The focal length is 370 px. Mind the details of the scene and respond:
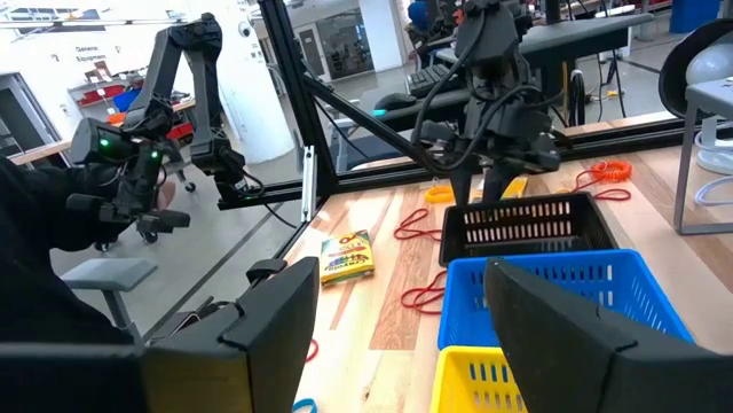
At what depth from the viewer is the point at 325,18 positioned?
4299mm

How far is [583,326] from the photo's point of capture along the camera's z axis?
0.065 meters

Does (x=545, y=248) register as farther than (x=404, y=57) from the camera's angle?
No

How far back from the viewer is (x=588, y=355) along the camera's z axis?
63 millimetres

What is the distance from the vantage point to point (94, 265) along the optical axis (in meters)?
0.914

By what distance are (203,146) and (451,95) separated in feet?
2.076

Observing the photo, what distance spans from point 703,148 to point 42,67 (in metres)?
5.730

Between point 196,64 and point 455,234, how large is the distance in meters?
0.643

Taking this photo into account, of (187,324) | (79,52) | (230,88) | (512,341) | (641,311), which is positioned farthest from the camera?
(79,52)

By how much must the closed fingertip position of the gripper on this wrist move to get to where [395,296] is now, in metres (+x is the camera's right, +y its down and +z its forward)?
(0.022, 0.081, 0.312)

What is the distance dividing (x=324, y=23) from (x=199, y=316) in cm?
453.0

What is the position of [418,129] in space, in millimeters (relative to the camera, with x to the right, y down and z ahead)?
(60, -92, 434)

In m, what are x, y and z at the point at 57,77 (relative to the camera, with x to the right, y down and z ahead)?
(-3.553, -1.501, 4.245)

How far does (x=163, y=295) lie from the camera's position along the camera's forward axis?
7.612ft

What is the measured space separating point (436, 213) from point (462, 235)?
0.123 m

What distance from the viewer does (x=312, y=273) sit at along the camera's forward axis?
9.4 cm

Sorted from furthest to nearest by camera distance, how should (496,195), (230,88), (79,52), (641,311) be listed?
1. (79,52)
2. (230,88)
3. (496,195)
4. (641,311)

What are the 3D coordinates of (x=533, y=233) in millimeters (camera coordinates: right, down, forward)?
(194, 30, 433)

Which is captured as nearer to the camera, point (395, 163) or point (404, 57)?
point (395, 163)

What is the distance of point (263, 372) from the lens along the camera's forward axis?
0.067m

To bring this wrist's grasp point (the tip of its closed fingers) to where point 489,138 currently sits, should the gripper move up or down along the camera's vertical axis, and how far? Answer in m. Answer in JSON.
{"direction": "up", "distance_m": 0.099}

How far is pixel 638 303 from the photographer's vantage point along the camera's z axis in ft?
0.929

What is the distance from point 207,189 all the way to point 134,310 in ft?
7.087

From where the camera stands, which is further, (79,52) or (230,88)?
(79,52)

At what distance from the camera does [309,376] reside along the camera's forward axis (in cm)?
34.8

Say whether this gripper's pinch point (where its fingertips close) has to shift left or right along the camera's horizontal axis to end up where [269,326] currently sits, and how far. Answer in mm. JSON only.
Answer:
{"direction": "left", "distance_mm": 28}

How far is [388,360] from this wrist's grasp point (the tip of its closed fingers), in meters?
0.261
